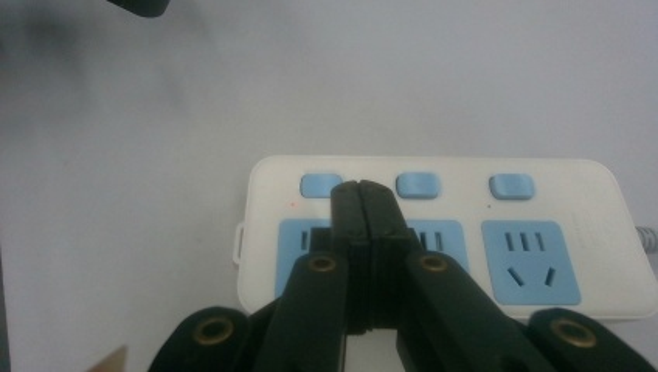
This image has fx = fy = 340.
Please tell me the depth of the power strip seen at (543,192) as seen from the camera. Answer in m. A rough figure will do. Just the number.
0.15

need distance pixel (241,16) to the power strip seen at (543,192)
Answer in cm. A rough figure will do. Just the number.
21

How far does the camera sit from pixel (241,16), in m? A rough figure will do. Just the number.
0.23

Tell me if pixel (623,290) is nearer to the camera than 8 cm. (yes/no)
No

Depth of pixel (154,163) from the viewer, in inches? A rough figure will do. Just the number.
7

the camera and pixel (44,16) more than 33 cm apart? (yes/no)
No

